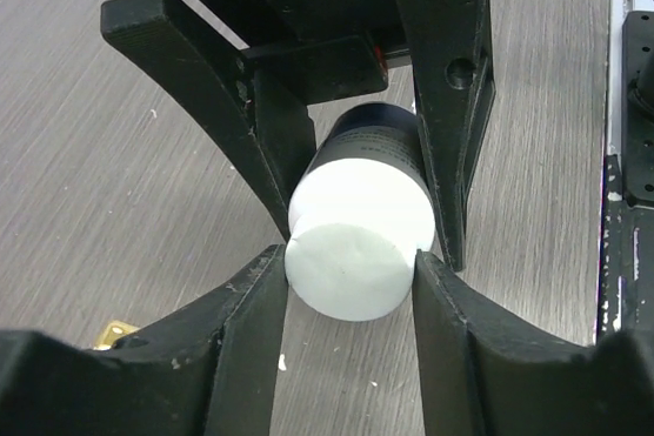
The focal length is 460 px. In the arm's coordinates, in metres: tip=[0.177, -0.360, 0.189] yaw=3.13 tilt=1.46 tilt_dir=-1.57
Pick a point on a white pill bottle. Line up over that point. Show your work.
White pill bottle: pixel (360, 212)
Spot straight below the gripper: (347, 257)
Offset right in the image ≈ 0.007 m
Offset up in the image ≈ 0.002 m
Image right, in the arm's axes = (cos(yaw), sin(yaw)) = (cos(3.13), sin(3.13)) = (-1.000, 0.012)
Image up, in the arm's axes = (-sin(yaw), cos(yaw)) = (-0.012, -1.000)
Move = offset right · image right + offset up · image up = 0.007 · (-1.000, 0.012) + 0.002 · (-0.012, -1.000) = (-0.007, -0.002) m
Target = tip + move = (0.177, -0.360) + (-0.007, -0.002) = (0.170, -0.362) m
Distance to move = √((-0.007)² + (-0.002)²) = 0.007 m
Lined up before moving (within 0.02 m)? 0.007 < 0.02, so yes
